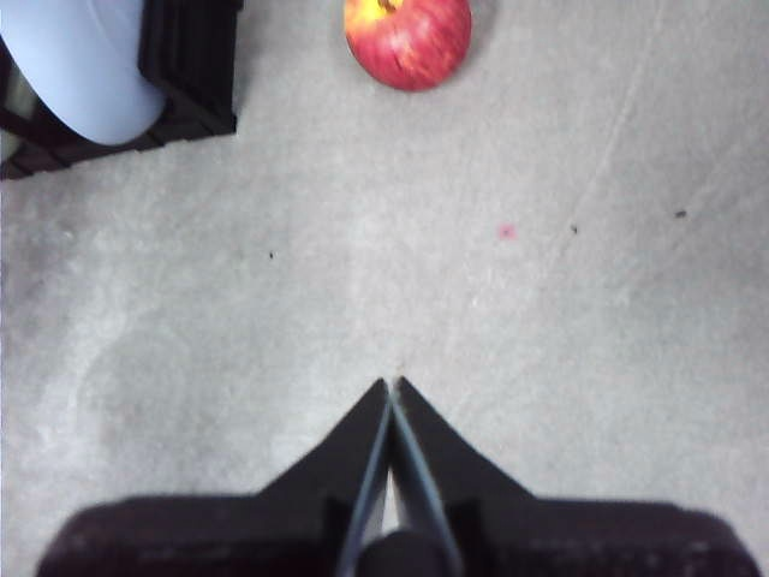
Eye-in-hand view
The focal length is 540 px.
Compute the distance from the fingertips to the apple at (410, 42).
(1) 0.44 m (2) 0.06 m (3) 0.12 m (4) 0.23 m
Answer:
4
